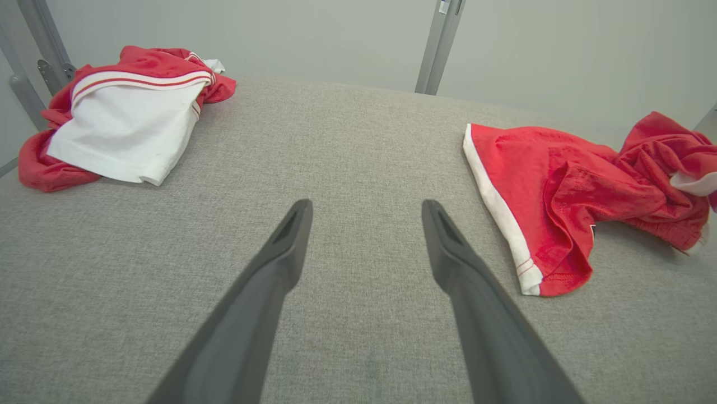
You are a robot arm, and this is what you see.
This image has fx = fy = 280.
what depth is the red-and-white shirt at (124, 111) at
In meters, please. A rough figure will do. 0.23
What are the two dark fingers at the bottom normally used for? They are used for gripping and picking up objects.
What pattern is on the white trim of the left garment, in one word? Stripes
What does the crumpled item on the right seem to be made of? Fabric
